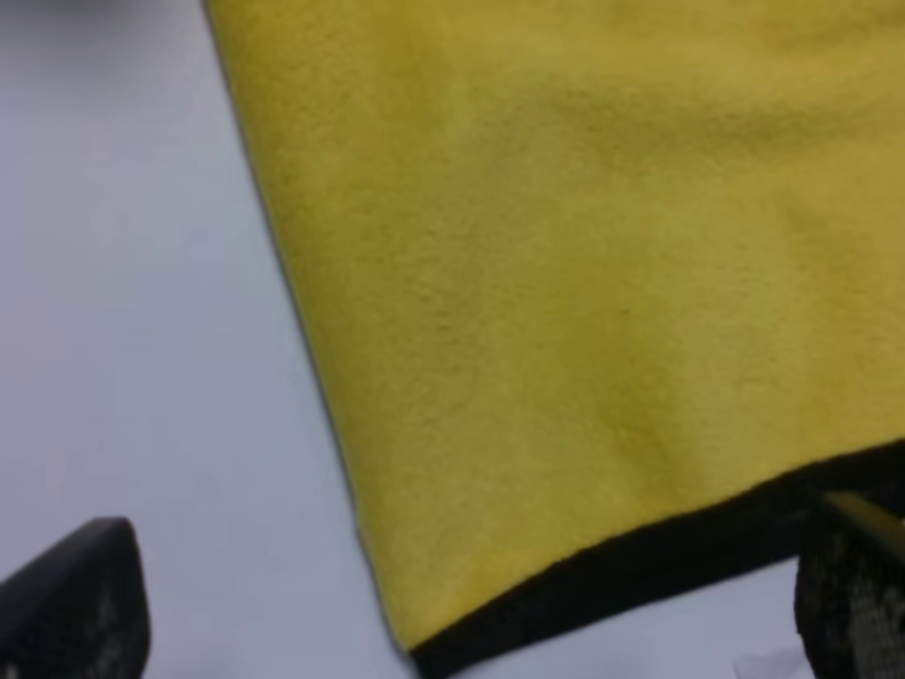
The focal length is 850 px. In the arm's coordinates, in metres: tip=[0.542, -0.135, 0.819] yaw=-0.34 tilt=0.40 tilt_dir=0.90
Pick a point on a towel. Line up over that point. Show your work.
Towel: pixel (594, 283)
Where the gripper would land: (425, 476)
Offset right in the picture ≈ 0.041 m
Offset up in the picture ≈ 0.043 m
Picture right, in the arm's axes = (cos(yaw), sin(yaw)) = (cos(-0.34), sin(-0.34)) = (0.943, -0.333)
Picture up, in the arm's axes = (-sin(yaw), cos(yaw)) = (0.333, 0.943)
Move = offset right * picture right + offset up * picture up = 0.041 * (0.943, -0.333) + 0.043 * (0.333, 0.943) = (0.053, 0.027) m
Goal = tip + move = (0.542, -0.135) + (0.053, 0.027) = (0.595, -0.108) m
Length of the move = sqrt(0.053^2 + 0.027^2) = 0.059 m
Lined up already (within 0.02 m)? 0.059 >= 0.02, so no
